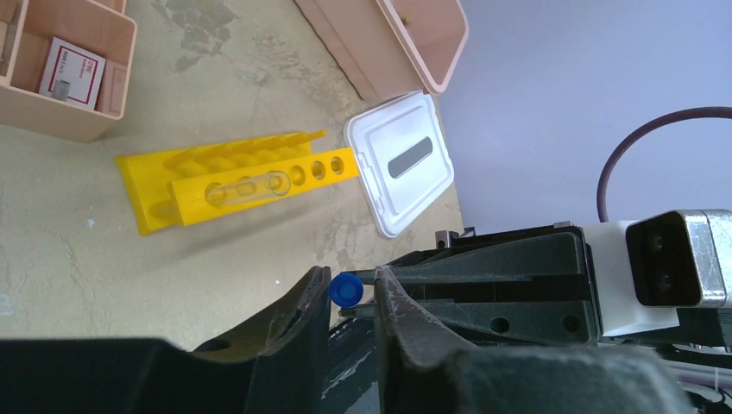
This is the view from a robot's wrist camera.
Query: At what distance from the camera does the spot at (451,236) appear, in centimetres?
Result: 25.7 centimetres
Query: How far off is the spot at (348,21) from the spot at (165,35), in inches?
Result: 9.3 inches
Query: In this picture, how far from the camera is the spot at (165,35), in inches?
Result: 15.4 inches
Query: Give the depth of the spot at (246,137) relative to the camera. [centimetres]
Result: 45.7 centimetres
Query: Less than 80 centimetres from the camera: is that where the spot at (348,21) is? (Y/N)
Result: Y
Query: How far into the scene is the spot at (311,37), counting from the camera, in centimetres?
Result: 55.4 centimetres
